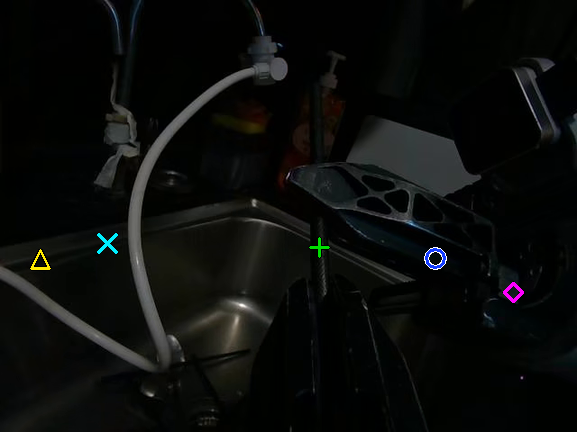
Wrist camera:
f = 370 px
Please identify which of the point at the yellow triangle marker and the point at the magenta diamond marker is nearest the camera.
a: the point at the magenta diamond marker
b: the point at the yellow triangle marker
a: the point at the magenta diamond marker

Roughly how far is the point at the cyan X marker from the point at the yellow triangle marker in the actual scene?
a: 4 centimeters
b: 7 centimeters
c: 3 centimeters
b: 7 centimeters

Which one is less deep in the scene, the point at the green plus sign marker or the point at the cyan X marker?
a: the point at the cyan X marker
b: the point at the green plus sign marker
b: the point at the green plus sign marker

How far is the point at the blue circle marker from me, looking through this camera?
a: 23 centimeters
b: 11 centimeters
b: 11 centimeters

